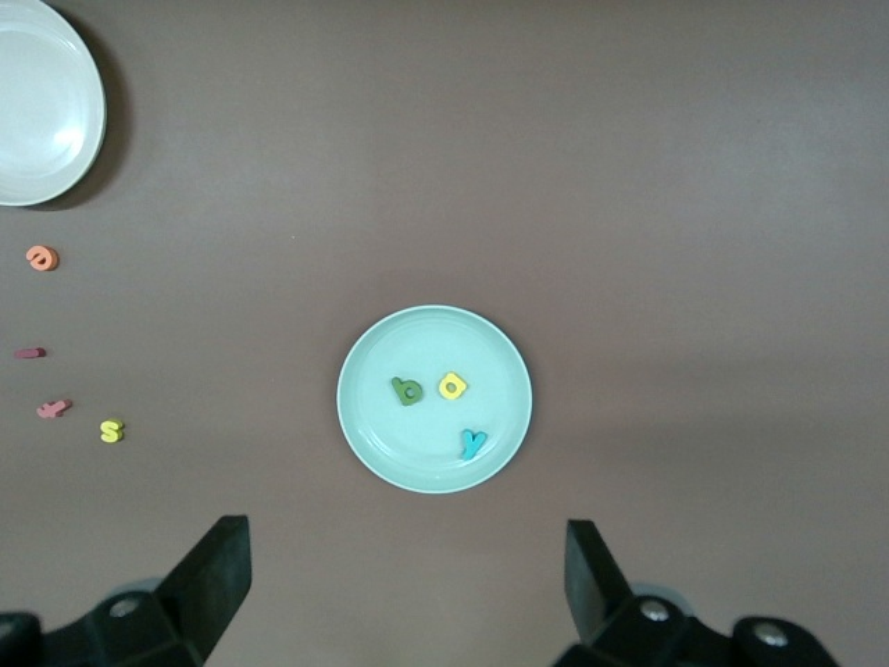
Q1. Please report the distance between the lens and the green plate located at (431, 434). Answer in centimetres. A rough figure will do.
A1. About 57 cm

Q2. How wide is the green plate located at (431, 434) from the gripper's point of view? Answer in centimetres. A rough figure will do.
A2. About 20 cm

